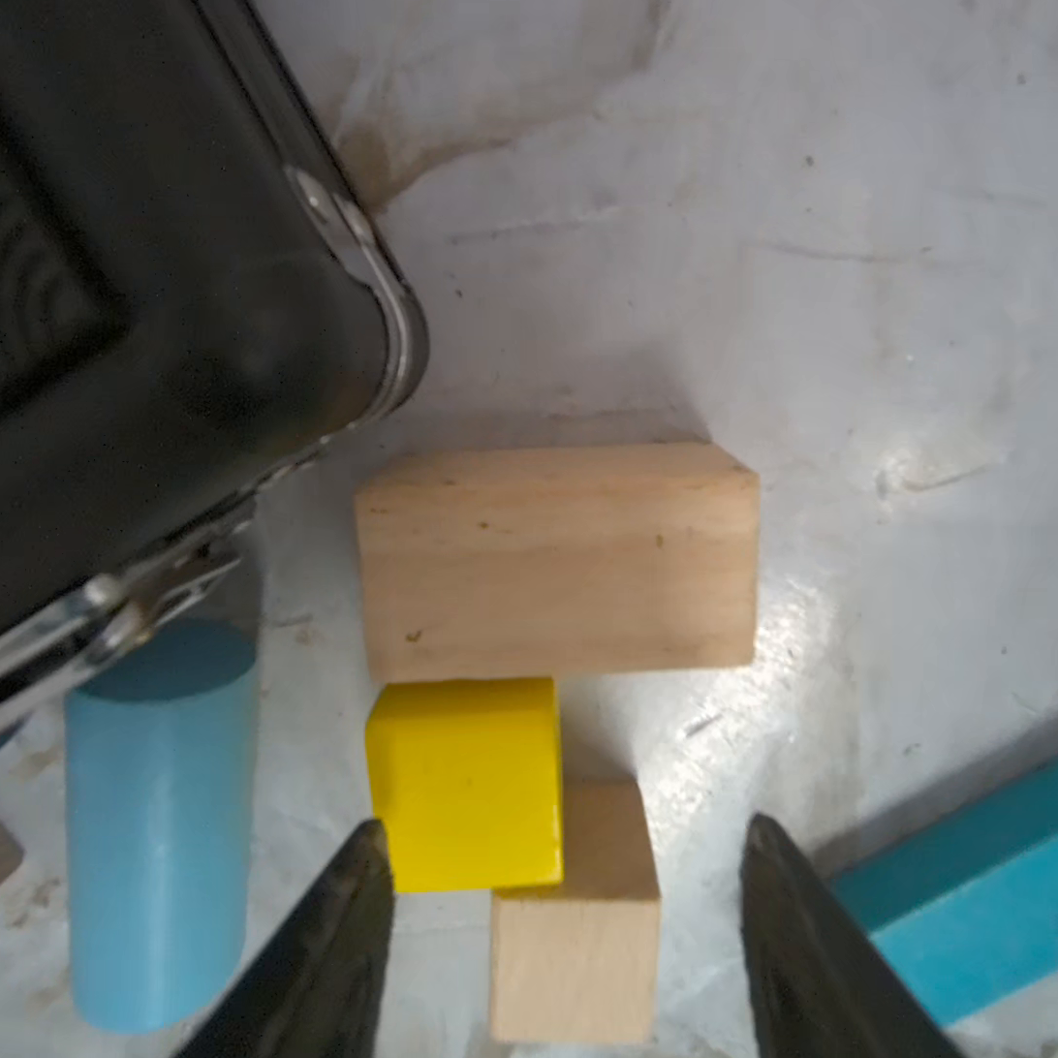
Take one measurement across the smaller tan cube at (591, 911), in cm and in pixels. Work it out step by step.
Actual span ≈ 2.8 cm
Opposite edges: (492, 910), (659, 912)
Span in the image = √((659 - 492)² + (912 - 910)²) = 167 px
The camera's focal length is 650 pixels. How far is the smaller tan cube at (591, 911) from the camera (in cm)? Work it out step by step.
Distance from the camera = focal length · actual span / span in the image = 650 · 2.8 / 167 = 10.9 cm
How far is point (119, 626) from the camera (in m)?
0.074
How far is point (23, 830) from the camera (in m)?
0.139
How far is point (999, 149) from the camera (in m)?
0.114
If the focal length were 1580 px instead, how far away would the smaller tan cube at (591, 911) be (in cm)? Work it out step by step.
Distance from the camera = focal length · actual span / span in the image = 1580 · 2.8 / 167 = 26.5 cm
